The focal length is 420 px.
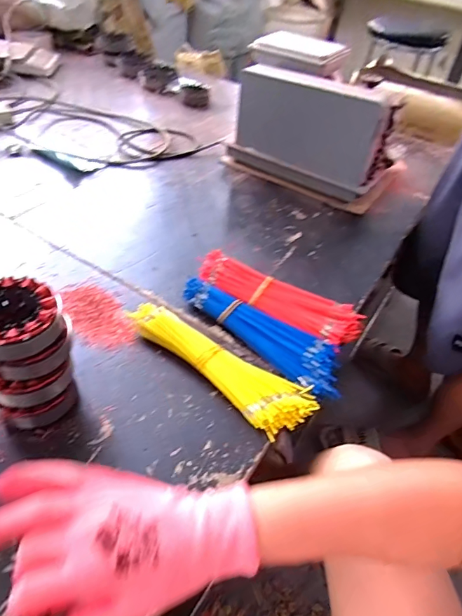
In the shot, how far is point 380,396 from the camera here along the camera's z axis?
1142mm

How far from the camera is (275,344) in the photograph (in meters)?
0.576

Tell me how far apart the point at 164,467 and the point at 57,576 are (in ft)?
0.703

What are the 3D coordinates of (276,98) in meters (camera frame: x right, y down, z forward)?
(0.089, -0.409, 0.845)

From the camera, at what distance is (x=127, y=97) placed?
124.7 cm

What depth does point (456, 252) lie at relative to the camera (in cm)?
92.1

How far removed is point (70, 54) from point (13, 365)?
131.3 centimetres

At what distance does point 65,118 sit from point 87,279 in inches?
23.88

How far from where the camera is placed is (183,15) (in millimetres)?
1930

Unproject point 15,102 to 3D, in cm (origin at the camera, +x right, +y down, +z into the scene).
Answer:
(-53.5, -50.9, 107.1)

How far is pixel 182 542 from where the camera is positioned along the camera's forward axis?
26.9 centimetres

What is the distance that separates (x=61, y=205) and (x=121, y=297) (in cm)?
30.0

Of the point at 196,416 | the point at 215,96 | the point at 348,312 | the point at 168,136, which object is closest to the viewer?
the point at 196,416

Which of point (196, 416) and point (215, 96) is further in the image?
point (215, 96)

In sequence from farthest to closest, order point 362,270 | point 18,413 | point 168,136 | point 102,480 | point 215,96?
point 215,96, point 168,136, point 362,270, point 18,413, point 102,480

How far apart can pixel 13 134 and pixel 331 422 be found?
3.411ft

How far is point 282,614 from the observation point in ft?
2.728

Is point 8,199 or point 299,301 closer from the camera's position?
point 299,301

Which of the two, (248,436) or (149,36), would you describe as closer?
(248,436)

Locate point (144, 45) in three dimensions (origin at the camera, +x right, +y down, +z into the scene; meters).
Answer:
(-0.372, -1.127, 1.867)

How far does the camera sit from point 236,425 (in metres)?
0.501

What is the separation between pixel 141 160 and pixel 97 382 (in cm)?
58.6

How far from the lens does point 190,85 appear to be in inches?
48.89
